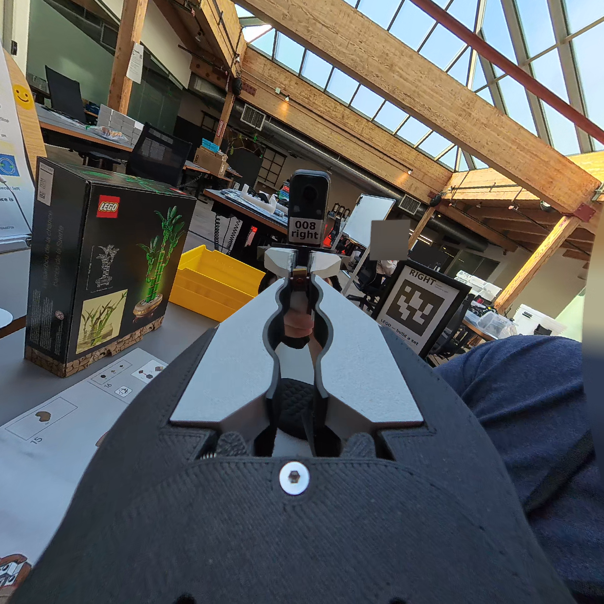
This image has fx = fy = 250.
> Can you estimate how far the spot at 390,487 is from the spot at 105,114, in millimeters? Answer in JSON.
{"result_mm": 3662}
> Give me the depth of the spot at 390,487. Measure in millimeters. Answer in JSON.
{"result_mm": 49}
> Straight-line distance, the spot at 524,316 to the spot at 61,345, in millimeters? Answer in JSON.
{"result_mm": 4465}
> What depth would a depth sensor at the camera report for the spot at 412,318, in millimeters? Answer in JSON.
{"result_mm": 904}
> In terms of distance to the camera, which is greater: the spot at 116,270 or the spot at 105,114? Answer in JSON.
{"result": "spot at 105,114"}
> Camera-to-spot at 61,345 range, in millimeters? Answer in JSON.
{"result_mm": 319}
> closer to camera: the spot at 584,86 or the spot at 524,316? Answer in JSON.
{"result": "spot at 524,316"}
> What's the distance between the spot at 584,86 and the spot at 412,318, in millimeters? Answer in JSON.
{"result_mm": 6710}
